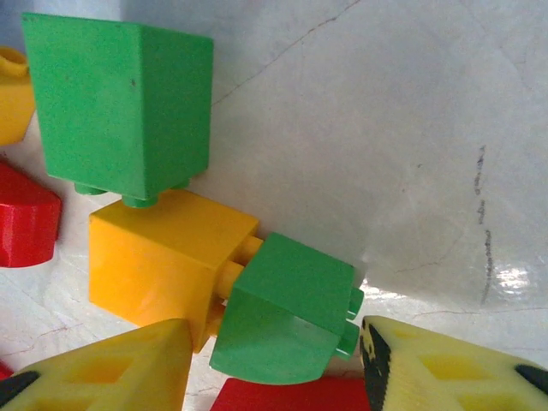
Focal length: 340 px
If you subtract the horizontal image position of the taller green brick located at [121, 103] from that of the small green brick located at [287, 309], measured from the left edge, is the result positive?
yes

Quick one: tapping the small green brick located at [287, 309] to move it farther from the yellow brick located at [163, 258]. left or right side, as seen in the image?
left

